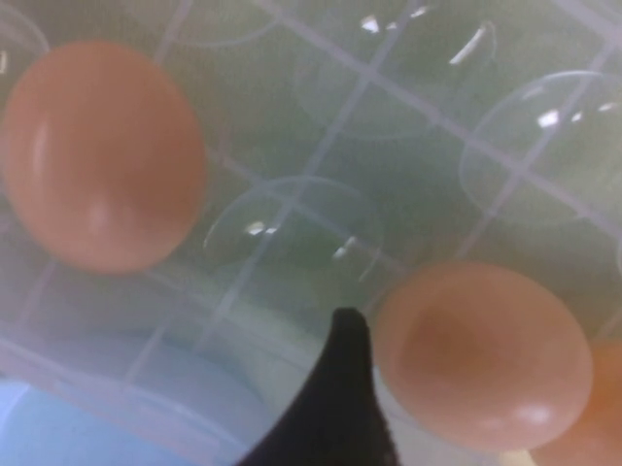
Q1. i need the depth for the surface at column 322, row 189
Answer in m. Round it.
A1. About 0.16 meters

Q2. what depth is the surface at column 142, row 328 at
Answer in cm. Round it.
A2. About 18 centimeters

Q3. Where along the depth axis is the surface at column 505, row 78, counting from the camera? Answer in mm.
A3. About 152 millimeters

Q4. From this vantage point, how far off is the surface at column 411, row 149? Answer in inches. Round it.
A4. About 6 inches

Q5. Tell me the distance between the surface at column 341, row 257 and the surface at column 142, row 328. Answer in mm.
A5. About 64 millimeters

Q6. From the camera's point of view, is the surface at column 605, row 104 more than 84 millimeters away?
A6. Yes

